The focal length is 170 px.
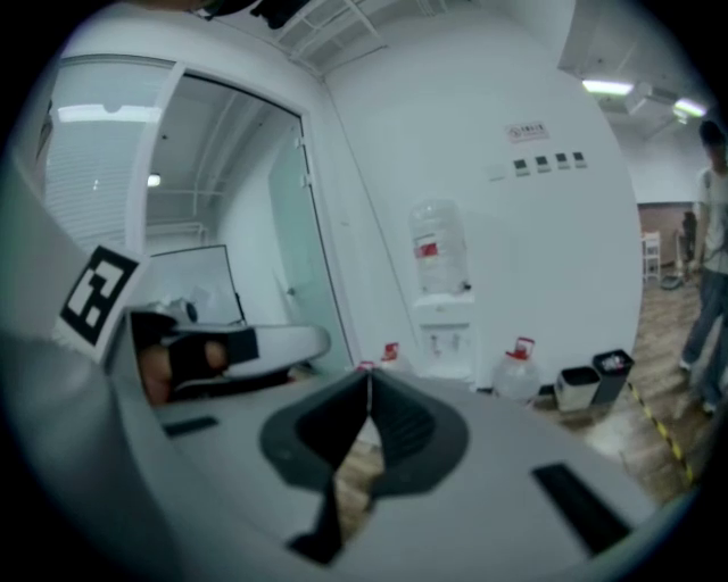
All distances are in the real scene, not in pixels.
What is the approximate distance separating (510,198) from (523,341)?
77.6 cm

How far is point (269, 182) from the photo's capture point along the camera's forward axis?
5.209 feet

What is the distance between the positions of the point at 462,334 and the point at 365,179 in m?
1.13

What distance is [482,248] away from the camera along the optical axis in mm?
817

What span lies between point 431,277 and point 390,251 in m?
0.40

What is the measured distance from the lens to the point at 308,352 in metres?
0.11

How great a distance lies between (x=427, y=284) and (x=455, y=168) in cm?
68.5

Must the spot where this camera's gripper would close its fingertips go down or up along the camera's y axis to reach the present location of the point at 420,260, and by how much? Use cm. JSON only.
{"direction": "up", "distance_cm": 18.2}

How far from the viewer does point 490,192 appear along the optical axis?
0.73 metres

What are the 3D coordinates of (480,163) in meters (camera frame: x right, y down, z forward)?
(0.617, -0.679, 0.713)

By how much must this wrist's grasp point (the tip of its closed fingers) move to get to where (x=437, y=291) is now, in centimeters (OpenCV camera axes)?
(35.4, -3.1, 71.1)

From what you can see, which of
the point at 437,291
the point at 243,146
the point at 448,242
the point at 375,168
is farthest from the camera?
the point at 243,146

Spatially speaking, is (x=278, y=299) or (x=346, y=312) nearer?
(x=346, y=312)

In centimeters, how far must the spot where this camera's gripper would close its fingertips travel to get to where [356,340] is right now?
106.3

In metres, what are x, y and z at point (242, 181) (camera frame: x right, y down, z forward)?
(-1.876, -1.594, 1.993)

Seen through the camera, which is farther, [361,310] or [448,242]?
[361,310]

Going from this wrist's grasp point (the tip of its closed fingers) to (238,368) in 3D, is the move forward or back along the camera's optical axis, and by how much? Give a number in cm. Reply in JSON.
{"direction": "back", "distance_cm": 3.3}

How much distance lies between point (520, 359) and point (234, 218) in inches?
144.29

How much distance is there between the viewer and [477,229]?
2.664 feet

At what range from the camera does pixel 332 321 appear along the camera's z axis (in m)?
1.11

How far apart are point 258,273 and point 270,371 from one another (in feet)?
7.93

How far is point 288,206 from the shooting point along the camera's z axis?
126.5cm

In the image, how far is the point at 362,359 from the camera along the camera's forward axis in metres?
1.13

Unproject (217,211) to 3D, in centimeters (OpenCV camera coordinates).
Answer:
(-315.6, -158.6, 275.2)

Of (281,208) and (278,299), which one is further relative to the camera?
(278,299)

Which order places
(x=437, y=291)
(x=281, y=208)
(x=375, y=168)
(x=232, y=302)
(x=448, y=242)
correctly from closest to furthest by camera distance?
(x=448, y=242), (x=437, y=291), (x=375, y=168), (x=281, y=208), (x=232, y=302)

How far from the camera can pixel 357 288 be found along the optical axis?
1.19 meters
